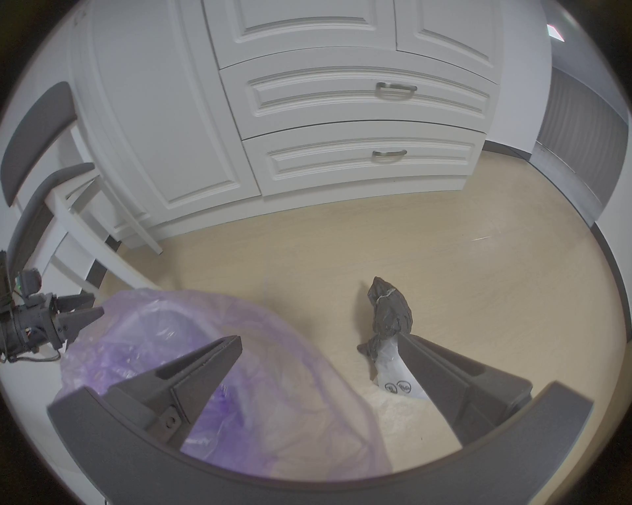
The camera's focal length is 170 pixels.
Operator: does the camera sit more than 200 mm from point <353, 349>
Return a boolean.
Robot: True
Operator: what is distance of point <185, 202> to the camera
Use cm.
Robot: 47.4
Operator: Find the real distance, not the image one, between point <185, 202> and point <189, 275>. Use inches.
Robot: 9.6
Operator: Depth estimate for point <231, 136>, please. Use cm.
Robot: 35.2
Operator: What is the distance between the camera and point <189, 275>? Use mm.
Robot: 461
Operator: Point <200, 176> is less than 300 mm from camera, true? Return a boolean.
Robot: False
